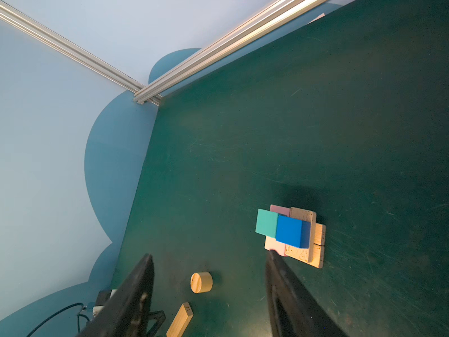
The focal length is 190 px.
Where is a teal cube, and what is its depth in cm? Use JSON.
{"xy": [267, 218], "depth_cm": 25.5}
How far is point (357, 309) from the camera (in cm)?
21.0
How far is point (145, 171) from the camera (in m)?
0.703
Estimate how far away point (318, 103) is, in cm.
30.9
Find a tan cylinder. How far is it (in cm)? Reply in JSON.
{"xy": [201, 279], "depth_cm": 34.1}
